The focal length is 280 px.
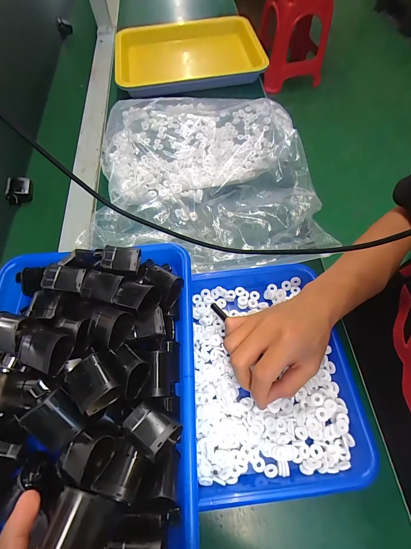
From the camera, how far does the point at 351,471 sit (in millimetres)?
265

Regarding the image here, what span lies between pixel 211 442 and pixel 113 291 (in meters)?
0.189

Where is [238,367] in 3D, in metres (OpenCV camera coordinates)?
(0.032, 0.091, 0.267)

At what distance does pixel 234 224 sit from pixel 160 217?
4.63 inches

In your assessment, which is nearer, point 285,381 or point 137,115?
point 285,381

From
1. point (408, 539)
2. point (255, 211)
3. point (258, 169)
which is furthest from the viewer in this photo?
point (258, 169)

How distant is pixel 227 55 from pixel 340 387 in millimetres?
1050

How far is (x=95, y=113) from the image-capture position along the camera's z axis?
23.68 inches

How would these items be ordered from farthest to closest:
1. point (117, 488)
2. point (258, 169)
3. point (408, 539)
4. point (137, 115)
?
point (137, 115), point (258, 169), point (408, 539), point (117, 488)

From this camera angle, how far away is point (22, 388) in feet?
0.816

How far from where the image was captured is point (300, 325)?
10.44 inches

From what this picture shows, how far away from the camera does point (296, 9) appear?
1.666m

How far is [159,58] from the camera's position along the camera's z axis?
78.3 centimetres

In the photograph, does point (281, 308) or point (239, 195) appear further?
point (239, 195)

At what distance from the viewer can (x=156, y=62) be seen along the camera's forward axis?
2.623ft

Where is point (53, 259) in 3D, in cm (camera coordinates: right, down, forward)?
(-20.0, -2.0, 36.3)

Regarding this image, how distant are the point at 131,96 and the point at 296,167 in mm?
396

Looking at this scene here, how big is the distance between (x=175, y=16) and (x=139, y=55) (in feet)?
0.896

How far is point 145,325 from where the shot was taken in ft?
0.966

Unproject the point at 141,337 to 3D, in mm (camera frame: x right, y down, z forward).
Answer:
(-67, 66, 289)

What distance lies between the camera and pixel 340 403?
0.298 m

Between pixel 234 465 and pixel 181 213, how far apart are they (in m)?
0.347
